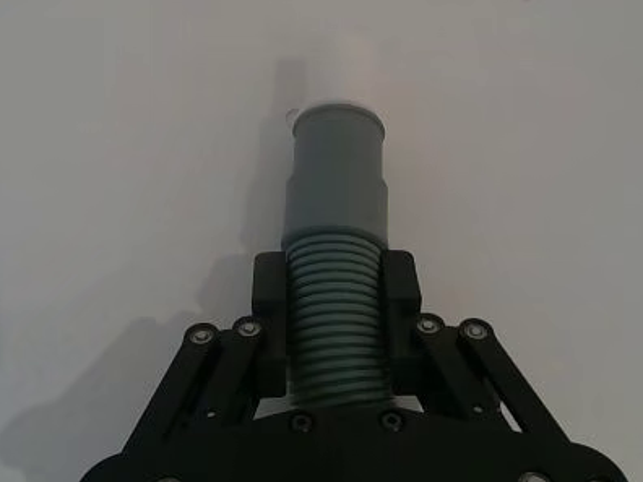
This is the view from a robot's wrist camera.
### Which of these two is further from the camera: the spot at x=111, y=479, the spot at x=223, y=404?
spot at x=223, y=404

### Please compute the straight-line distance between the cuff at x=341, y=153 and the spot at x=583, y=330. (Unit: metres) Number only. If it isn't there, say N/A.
0.075

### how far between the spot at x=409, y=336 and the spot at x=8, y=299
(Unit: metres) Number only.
0.100

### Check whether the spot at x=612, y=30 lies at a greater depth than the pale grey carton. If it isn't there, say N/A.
N/A

